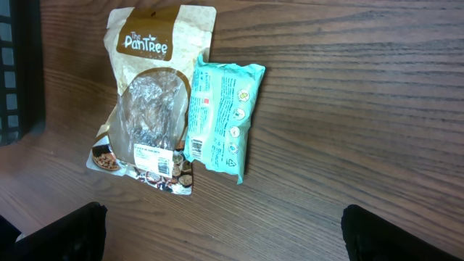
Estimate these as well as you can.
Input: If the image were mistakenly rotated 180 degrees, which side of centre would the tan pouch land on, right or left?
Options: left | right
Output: right
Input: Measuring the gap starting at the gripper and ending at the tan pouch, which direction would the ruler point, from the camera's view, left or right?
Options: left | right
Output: left
